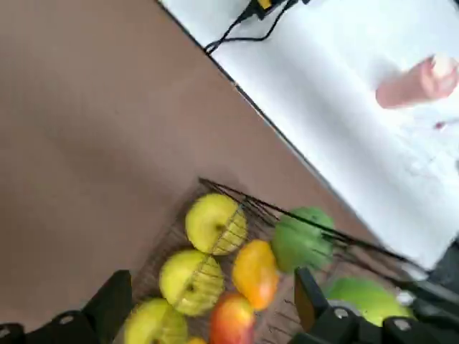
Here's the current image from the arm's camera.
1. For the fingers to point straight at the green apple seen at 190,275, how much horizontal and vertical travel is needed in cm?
Left by 6.1 cm and down by 15.6 cm
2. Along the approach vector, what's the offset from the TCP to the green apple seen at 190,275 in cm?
30.1 cm
